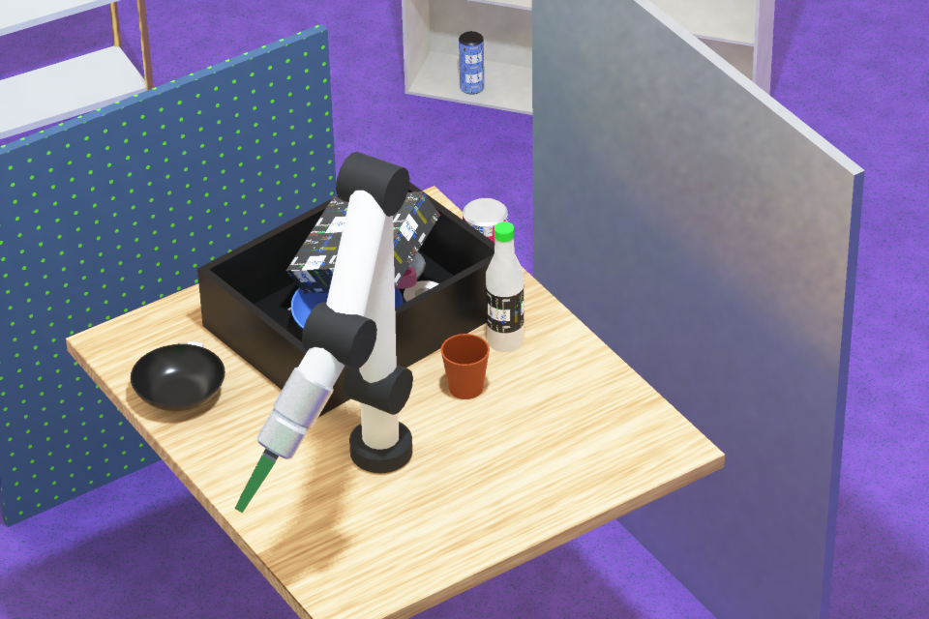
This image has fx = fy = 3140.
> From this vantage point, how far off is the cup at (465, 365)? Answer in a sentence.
The range from the camera to the cup at (465, 365) is 4.90m.
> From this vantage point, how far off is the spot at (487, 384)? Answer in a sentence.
The range from the camera to the spot at (487, 384) is 4.98m.
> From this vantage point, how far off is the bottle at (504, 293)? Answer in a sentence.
The range from the camera to the bottle at (504, 293) is 4.97m.
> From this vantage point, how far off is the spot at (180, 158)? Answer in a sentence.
The range from the camera to the spot at (180, 158) is 5.52m.
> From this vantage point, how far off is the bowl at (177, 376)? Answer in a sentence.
The range from the camera to the bowl at (177, 376) is 5.01m.
